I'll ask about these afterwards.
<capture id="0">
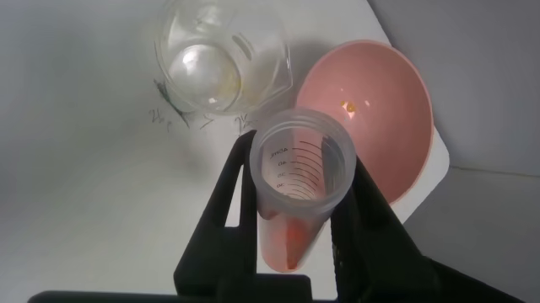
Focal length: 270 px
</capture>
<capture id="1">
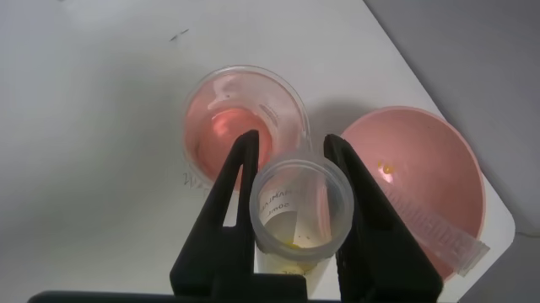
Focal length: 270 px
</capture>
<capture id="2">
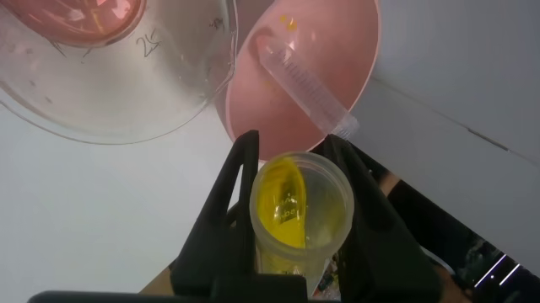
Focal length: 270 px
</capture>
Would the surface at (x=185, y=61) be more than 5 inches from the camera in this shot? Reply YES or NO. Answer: YES
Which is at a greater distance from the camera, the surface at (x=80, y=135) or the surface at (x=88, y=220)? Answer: surface at (x=88, y=220)
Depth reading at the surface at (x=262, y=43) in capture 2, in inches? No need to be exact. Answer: 9
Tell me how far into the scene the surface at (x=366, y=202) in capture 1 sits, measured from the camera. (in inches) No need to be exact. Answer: 3
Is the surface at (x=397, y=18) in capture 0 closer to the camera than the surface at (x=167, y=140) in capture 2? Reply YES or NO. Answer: NO
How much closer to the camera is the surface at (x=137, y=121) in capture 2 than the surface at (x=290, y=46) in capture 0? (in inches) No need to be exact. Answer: 3
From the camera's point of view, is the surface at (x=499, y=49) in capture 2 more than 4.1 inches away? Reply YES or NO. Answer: YES
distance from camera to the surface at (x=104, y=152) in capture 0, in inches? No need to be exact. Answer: 9
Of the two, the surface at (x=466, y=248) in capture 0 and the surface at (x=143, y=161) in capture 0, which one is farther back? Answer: surface at (x=466, y=248) in capture 0
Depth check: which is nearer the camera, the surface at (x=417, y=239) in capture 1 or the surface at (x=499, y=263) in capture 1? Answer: surface at (x=417, y=239) in capture 1
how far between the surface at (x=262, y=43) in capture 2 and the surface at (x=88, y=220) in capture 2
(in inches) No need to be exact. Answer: 9
